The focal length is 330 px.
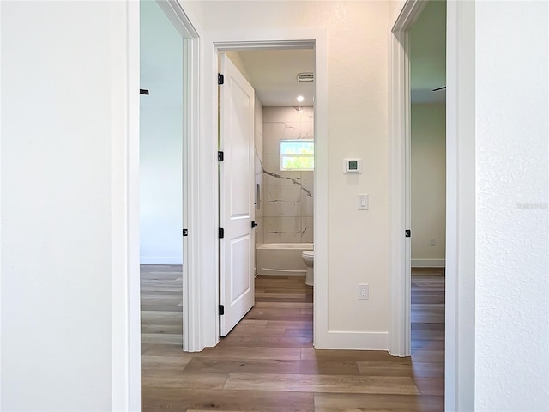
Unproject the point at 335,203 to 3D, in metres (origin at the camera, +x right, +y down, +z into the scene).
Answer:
(0.45, -0.02, 2.37)

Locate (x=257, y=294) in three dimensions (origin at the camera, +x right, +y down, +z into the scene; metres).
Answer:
(-0.20, 1.04, 3.81)

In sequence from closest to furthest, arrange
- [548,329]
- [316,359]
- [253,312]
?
[548,329] < [316,359] < [253,312]

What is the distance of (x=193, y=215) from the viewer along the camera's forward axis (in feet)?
7.64

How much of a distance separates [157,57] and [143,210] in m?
2.89

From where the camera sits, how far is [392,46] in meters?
2.25

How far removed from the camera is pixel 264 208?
5.65 m

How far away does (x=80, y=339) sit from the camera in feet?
3.56

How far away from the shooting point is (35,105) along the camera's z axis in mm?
1067

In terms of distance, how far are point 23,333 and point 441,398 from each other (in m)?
1.94

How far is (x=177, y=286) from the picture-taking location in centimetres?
422

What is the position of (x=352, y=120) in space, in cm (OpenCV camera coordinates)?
(56, -61, 235)

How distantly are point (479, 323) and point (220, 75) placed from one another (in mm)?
2293

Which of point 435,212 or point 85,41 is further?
point 435,212

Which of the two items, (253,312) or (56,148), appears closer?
(56,148)

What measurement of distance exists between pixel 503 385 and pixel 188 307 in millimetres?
1881

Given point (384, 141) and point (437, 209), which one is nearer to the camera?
point (384, 141)

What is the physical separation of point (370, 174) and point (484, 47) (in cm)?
134

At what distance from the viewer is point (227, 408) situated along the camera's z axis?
1668 millimetres

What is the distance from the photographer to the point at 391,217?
2.29 metres

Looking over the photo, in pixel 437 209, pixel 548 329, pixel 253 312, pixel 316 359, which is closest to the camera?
pixel 548 329

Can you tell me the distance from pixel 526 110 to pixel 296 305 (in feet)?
9.23

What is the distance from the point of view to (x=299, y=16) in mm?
2361
